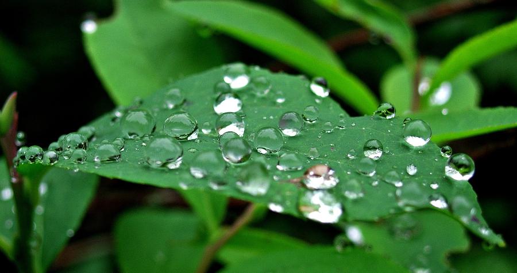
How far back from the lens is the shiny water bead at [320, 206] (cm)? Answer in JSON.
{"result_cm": 6.1}
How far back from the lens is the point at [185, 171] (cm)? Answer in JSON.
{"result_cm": 6.3}
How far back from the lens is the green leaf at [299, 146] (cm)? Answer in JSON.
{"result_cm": 7.0}
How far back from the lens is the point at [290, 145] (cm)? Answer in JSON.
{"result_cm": 7.0}
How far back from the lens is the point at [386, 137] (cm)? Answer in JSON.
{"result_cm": 7.0}
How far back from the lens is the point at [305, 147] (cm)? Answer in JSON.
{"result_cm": 7.0}
